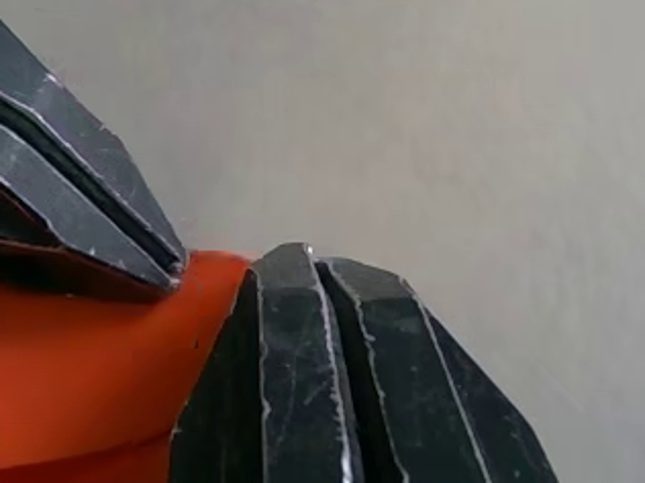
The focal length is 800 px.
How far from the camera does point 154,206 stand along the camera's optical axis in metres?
0.10

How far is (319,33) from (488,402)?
68mm

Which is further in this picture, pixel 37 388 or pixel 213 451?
pixel 37 388

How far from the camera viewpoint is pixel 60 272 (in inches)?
3.80

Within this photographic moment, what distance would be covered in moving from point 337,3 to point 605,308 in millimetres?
60

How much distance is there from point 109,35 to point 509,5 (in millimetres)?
62

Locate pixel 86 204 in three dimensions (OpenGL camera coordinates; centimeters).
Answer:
(-2.9, 0.4, -9.5)

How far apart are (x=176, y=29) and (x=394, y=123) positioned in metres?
0.04

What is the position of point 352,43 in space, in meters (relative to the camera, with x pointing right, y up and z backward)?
(0.004, 0.030, -0.119)

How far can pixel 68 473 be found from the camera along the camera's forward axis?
91mm

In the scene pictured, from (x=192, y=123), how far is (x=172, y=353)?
31 mm

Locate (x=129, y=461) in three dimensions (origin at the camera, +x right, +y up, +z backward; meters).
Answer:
(-0.022, -0.025, -0.092)

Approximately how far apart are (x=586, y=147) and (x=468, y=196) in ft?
0.06

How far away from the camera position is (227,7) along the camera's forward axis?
4.72 inches

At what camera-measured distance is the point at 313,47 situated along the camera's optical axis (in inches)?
4.65

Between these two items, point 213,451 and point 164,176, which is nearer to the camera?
point 213,451

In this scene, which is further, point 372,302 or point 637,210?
point 637,210

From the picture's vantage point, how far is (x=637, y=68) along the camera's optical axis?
12.0 centimetres

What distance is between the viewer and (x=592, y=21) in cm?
12.4

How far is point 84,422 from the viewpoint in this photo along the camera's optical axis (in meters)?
0.09

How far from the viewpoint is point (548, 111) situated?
116 millimetres
